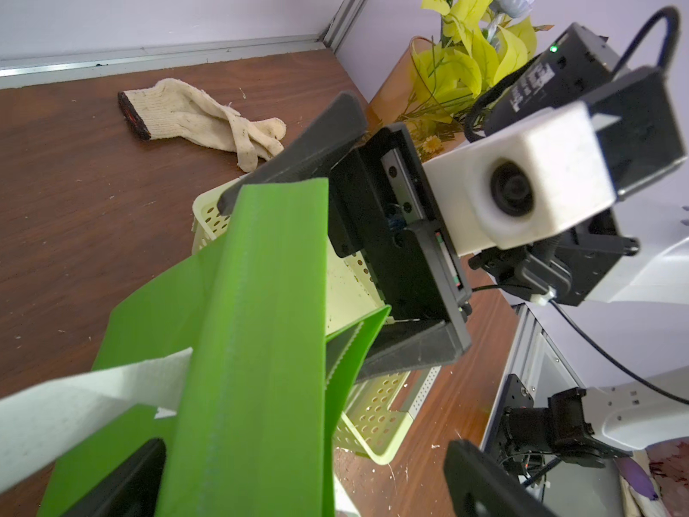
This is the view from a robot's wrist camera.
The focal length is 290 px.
- in-plane offset from the gripper's centerline to the cream knit glove (cm): left by 17 / up by 10
